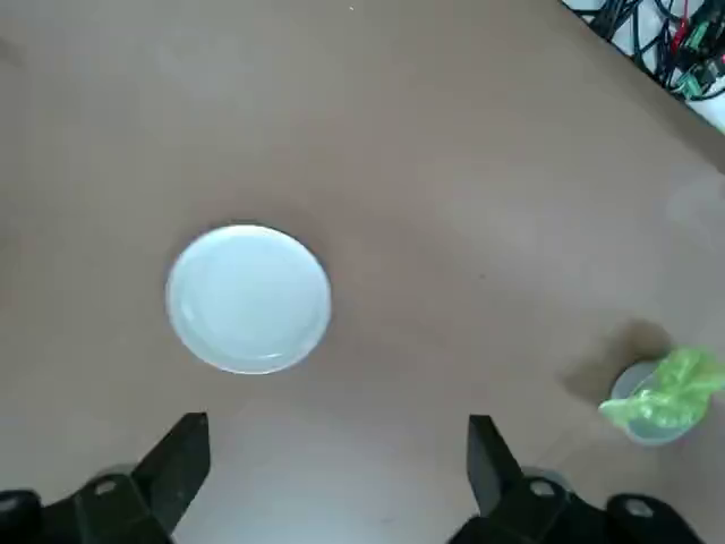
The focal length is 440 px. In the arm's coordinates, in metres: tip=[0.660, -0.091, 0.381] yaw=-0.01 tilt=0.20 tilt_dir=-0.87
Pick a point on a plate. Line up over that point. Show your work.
Plate: at (247, 291)
Spot straight below the gripper: (320, 233)
Gap right in the image ≈ -0.089 m
Gap up in the image ≈ -0.068 m
Image right, in the arm's axes = (cos(yaw), sin(yaw)) = (cos(-0.01), sin(-0.01)) = (1.000, -0.010)
Image up, in the arm's axes = (-sin(yaw), cos(yaw)) = (0.010, 1.000)
Move = gap right * image right + gap up * image up = -0.089 * (1.000, -0.010) + (-0.068) * (0.010, 1.000) = (-0.090, -0.067) m
Target = tip + move = (0.660, -0.091) + (-0.090, -0.067) = (0.570, -0.158) m
Distance to move = sqrt((-0.090)^2 + (-0.067)^2) = 0.112 m
Lined up before the move (within 0.02 m)? 0.112 >= 0.02, so no
